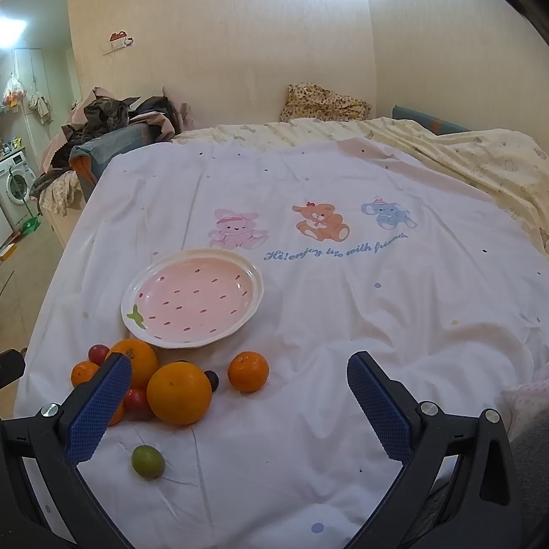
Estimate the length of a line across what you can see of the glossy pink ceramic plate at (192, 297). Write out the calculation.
Actual size: about 19.9 cm
Endpoints: (125, 324), (259, 272)
Apparent size = sqrt((259 - 125)^2 + (324 - 272)^2) = 144 px
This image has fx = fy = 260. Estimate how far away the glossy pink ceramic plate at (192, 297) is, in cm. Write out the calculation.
Distance from the camera = focal length * actual size / apparent size = 260 * 19.9 / 144 = 35.9 cm
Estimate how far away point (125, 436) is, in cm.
20.9
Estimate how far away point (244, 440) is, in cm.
20.4
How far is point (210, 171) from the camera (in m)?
0.68
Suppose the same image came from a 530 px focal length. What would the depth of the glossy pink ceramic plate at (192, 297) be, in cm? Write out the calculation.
Distance from the camera = focal length * actual size / apparent size = 530 * 19.9 / 144 = 73.2 cm
